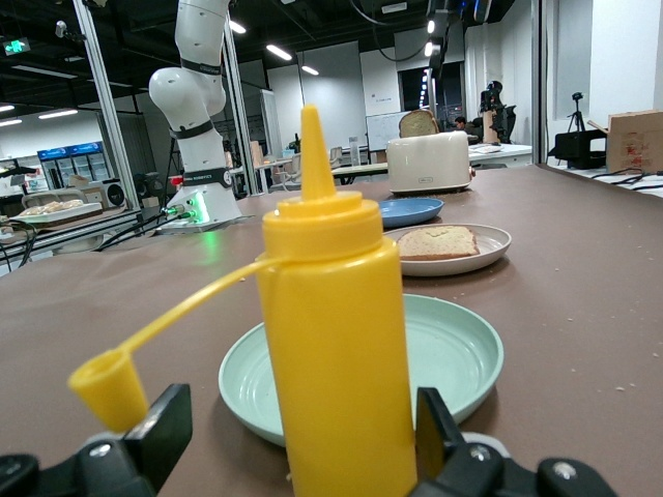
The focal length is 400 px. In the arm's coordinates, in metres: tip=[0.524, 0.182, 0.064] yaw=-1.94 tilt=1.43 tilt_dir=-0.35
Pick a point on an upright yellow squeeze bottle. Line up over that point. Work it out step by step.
Upright yellow squeeze bottle: pixel (333, 341)
Going straight down, the gripper lands: below the picture
Gap right in the picture ~ 0.017 m
Gap up in the picture ~ -0.041 m, after correcting for the viewing angle (in raw pixels, the point is above the landing spot)
Picture right, in the arm's axes = (cos(yaw), sin(yaw)) = (cos(-1.94), sin(-1.94)) = (-0.361, -0.933)
Picture up, in the arm's axes = (-sin(yaw), cos(yaw)) = (0.933, -0.361)
Move = gap right * picture right + gap up * picture up = 0.017 * (-0.361, -0.933) + (-0.041) * (0.933, -0.361) = (-0.044, -0.001) m
Goal = tip + move = (0.524, 0.182) + (-0.044, -0.001) = (0.480, 0.181) m
Distance to move = sqrt((-0.044)**2 + (-0.001)**2) = 0.044 m
Lined up already (within 0.02 m)? 0.044 >= 0.02, so no
